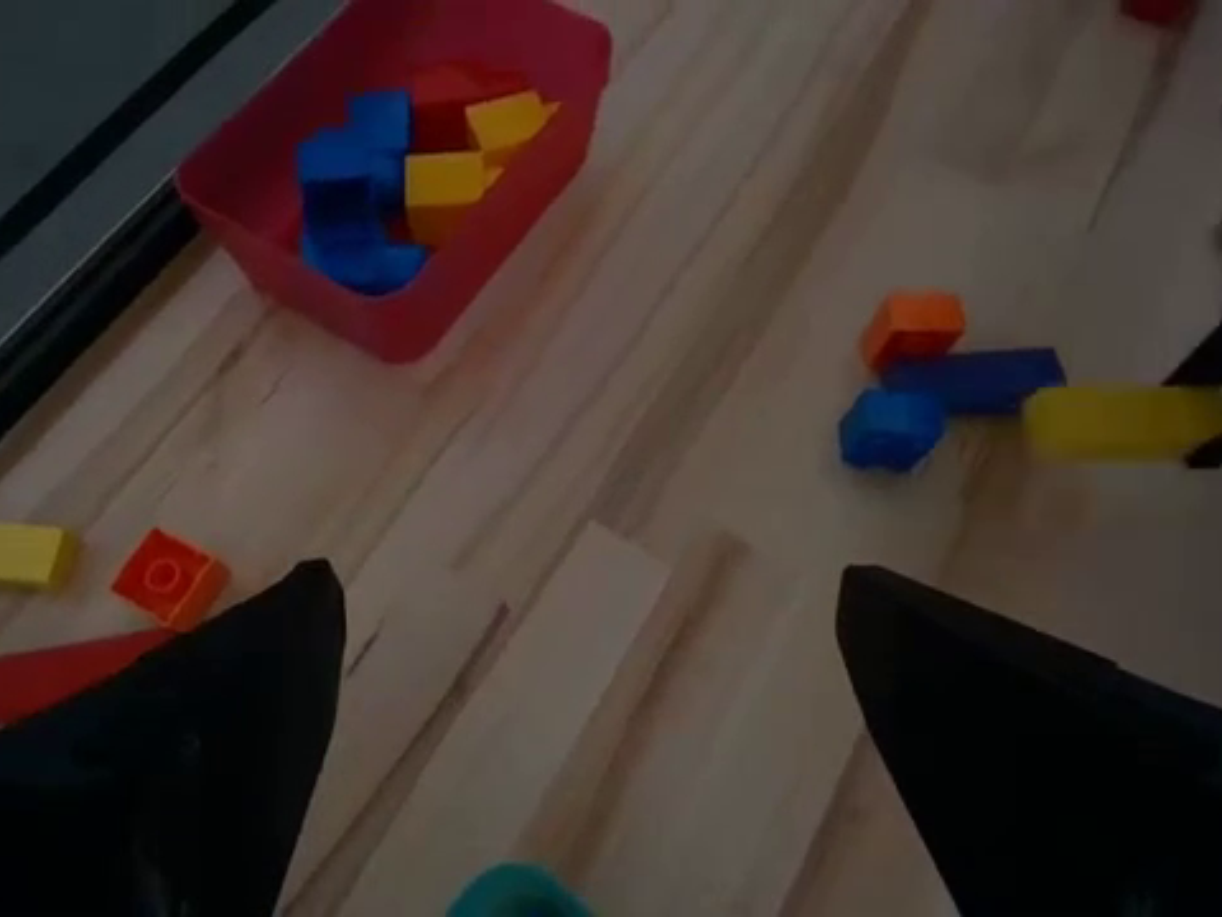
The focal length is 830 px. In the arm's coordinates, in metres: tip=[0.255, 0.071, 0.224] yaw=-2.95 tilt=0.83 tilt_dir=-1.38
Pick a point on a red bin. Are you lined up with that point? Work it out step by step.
Red bin: pixel (286, 113)
Going straight down, the gripper lands at: (564, 795)
Error right in the picture: about -0.128 m
Error up in the picture: about 0.296 m
Picture right, in the arm's axes = (cos(yaw), sin(yaw)) = (cos(-2.95), sin(-2.95)) = (-0.982, -0.190)
Picture up, in the arm's axes = (-sin(yaw), cos(yaw)) = (0.190, -0.982)
Move = error right * picture right + error up * picture up = -0.128 * (-0.982, -0.190) + 0.296 * (0.190, -0.982) = (0.182, -0.266) m
Goal = tip + move = (0.255, 0.071) + (0.182, -0.266) = (0.437, -0.195) m
Distance to move = sqrt(0.182^2 + (-0.266)^2) = 0.322 m
Lined up (within 0.02 m)? 0.322 >= 0.02, so no
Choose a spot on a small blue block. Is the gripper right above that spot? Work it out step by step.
Small blue block: pixel (892, 429)
Going straight down, the gripper lands at: (564, 795)
Error right in the picture: about 0.135 m
Error up in the picture: about 0.135 m
Picture right, in the arm's axes = (cos(yaw), sin(yaw)) = (cos(-2.95), sin(-2.95)) = (-0.982, -0.190)
Picture up, in the arm's axes = (-sin(yaw), cos(yaw)) = (0.190, -0.982)
Move = error right * picture right + error up * picture up = 0.135 * (-0.982, -0.190) + 0.135 * (0.190, -0.982) = (-0.107, -0.158) m
Goal = tip + move = (0.255, 0.071) + (-0.107, -0.158) = (0.148, -0.087) m
Distance to move = sqrt((-0.107)^2 + (-0.158)^2) = 0.191 m
Lined up (within 0.02 m)? 0.191 >= 0.02, so no
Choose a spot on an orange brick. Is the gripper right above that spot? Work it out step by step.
Orange brick: pixel (915, 329)
Going straight down, the gripper lands at: (564, 795)
Error right in the picture: about 0.154 m
Error up in the picture: about 0.182 m
Picture right, in the arm's axes = (cos(yaw), sin(yaw)) = (cos(-2.95), sin(-2.95)) = (-0.982, -0.190)
Picture up, in the arm's axes = (-sin(yaw), cos(yaw)) = (0.190, -0.982)
Move = error right * picture right + error up * picture up = 0.154 * (-0.982, -0.190) + 0.182 * (0.190, -0.982) = (-0.117, -0.208) m
Goal = tip + move = (0.255, 0.071) + (-0.117, -0.208) = (0.138, -0.137) m
Distance to move = sqrt((-0.117)^2 + (-0.208)^2) = 0.239 m
Lined up (within 0.02 m)? 0.239 >= 0.02, so no
